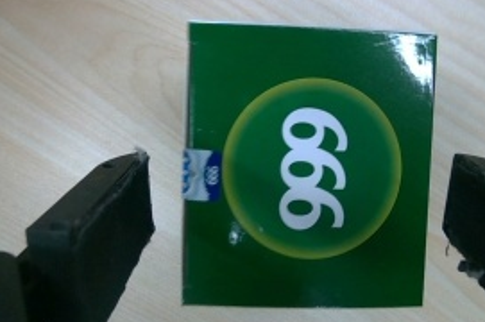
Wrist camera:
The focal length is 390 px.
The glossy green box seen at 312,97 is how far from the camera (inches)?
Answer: 4.6 inches.
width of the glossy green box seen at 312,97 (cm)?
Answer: 7.4 centimetres.
